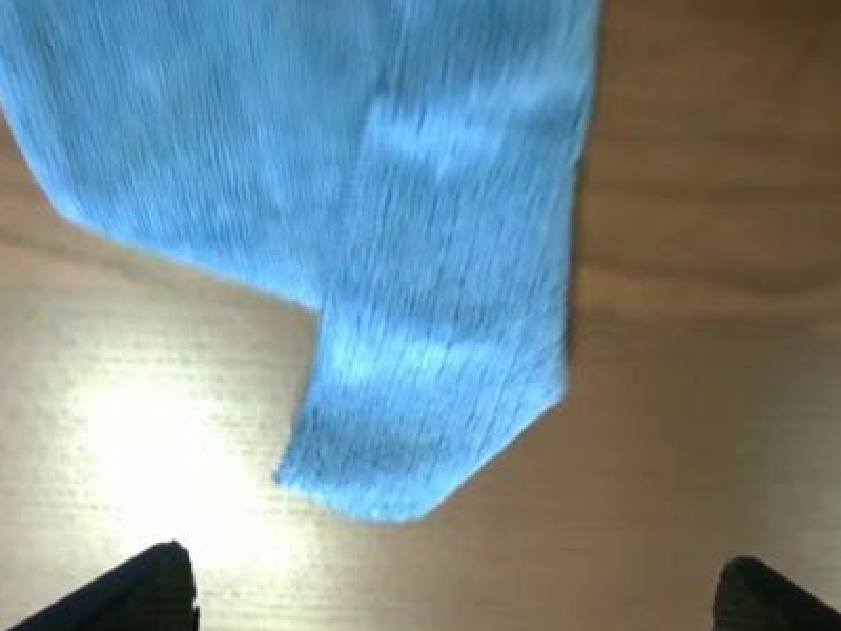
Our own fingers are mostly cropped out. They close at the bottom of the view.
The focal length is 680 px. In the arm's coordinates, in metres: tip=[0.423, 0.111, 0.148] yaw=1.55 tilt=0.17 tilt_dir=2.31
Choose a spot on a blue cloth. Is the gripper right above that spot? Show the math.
Blue cloth: pixel (312, 133)
Going straight down, the gripper lands at: (398, 316)
Offset right in the picture ≈ -0.027 m
Offset up in the picture ≈ 0.062 m
Picture right, in the arm's axes = (cos(yaw), sin(yaw)) = (cos(1.55), sin(1.55)) = (0.021, 1.000)
Picture up, in the arm's axes = (-sin(yaw), cos(yaw)) = (-1.000, 0.021)
Move = offset right * picture right + offset up * picture up = -0.027 * (0.021, 1.000) + 0.062 * (-1.000, 0.021) = (-0.063, -0.026) m
Goal = tip + move = (0.423, 0.111) + (-0.063, -0.026) = (0.360, 0.085) m
Distance to move = sqrt((-0.063)^2 + (-0.026)^2) = 0.068 m
Lined up (within 0.02 m)? 0.068 >= 0.02, so no
